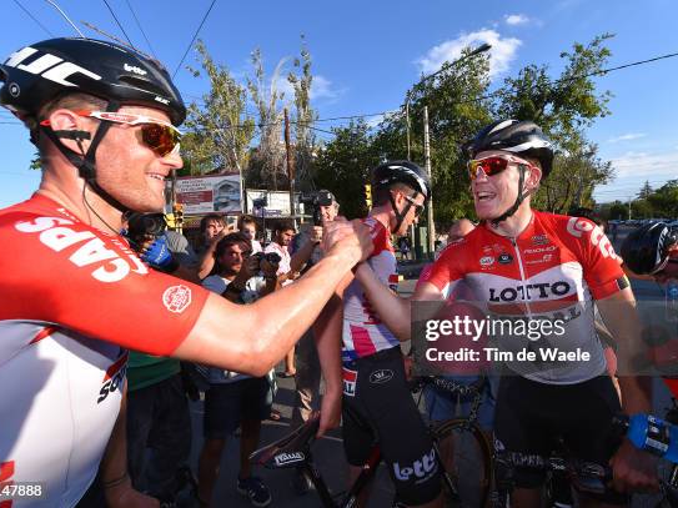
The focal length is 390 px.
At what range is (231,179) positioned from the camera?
30.2m

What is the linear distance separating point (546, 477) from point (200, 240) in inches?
246

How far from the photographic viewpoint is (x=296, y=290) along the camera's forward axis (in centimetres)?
125

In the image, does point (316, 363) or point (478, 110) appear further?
point (478, 110)

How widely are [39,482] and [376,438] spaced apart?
70.9 inches

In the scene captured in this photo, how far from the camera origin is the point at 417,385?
3.61 metres

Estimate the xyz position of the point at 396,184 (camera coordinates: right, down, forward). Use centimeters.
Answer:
(40, -49, 275)

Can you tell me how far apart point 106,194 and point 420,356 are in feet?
6.75

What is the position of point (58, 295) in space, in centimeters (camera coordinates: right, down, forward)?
(-72, 11, 101)

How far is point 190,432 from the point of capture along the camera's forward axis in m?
3.33

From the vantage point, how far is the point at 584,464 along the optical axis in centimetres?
218

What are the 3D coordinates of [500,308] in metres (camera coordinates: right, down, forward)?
(0.99, 0.34, 2.39)

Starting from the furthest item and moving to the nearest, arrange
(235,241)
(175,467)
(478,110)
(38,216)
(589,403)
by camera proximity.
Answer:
(478,110)
(235,241)
(175,467)
(589,403)
(38,216)

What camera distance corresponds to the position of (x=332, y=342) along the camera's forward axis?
2039 millimetres

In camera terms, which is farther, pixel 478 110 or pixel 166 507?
pixel 478 110

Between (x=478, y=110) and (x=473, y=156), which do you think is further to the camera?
(x=478, y=110)

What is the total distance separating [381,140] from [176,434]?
2785 centimetres

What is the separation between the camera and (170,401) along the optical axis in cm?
323

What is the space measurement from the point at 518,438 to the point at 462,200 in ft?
86.2

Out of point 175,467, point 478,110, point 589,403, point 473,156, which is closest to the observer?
point 589,403

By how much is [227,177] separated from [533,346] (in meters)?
30.3

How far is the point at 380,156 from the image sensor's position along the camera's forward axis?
2885 centimetres

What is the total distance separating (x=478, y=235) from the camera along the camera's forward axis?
8.59 ft
